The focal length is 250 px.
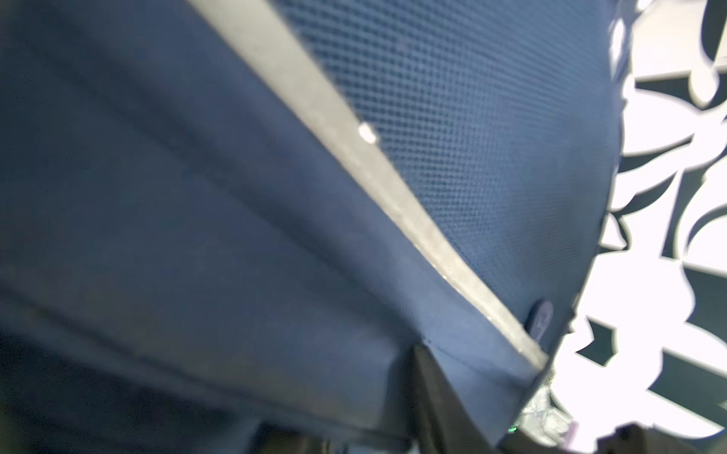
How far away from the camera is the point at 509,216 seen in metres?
0.09

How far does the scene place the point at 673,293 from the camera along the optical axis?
50.0 centimetres

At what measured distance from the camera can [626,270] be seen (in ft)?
1.80

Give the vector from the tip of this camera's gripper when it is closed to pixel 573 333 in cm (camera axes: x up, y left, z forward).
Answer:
(-21.6, -49.7, 53.3)

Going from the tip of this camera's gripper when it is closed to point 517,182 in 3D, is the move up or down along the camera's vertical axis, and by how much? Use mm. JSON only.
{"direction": "up", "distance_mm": 63}

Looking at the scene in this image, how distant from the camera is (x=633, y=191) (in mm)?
536

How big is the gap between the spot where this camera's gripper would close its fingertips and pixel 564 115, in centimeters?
11.8

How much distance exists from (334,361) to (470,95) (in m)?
0.07

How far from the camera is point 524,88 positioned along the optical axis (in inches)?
3.19

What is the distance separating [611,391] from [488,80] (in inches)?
32.59

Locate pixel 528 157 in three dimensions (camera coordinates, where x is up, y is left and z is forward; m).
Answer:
(0.021, -0.057, 0.092)

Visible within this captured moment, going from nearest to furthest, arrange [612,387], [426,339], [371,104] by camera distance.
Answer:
[371,104] < [426,339] < [612,387]

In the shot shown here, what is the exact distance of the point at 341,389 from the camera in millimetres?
65

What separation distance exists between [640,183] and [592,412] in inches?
20.07

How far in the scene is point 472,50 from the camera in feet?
0.21

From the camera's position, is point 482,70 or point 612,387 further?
point 612,387

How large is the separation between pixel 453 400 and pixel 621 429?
0.13 metres

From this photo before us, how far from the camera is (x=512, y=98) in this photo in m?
0.08

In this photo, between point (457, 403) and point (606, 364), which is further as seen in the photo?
point (606, 364)

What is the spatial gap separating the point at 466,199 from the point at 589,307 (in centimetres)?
74.2

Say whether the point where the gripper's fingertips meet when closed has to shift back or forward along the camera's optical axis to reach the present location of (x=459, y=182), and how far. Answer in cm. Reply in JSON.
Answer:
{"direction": "back", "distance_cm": 1.9}

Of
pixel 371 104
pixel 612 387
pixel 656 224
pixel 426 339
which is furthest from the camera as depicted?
pixel 612 387

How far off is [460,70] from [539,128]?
0.05 meters

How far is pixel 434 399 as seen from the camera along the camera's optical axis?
7.1cm

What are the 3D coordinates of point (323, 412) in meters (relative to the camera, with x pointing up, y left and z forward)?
(-0.043, 0.012, 0.061)

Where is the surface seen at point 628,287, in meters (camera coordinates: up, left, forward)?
(-0.141, -0.555, 0.549)

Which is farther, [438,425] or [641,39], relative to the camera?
[641,39]
